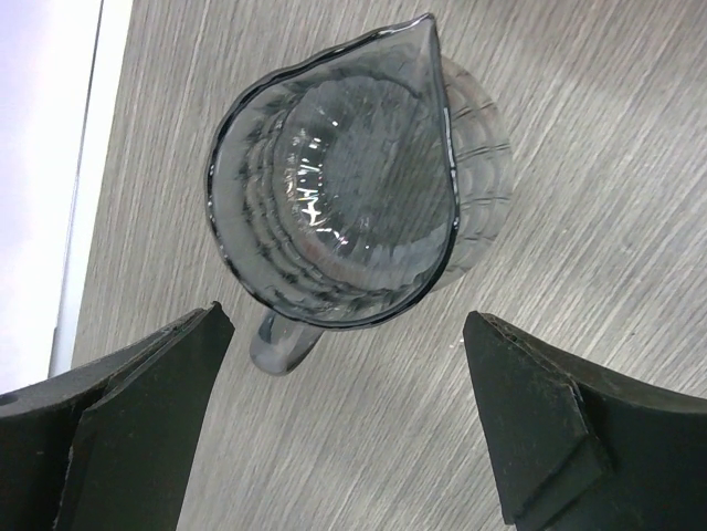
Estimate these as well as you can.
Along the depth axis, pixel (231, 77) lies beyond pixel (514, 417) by 10.9 centimetres.
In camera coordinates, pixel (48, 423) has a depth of 6.4 centimetres.
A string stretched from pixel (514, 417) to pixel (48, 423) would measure 9.7 centimetres.
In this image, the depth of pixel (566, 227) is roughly 19.3 centimetres.
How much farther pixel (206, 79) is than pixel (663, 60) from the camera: 5.4 centimetres.
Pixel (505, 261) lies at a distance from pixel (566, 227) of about 3.0 centimetres.
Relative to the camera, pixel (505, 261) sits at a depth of 20.5 centimetres.
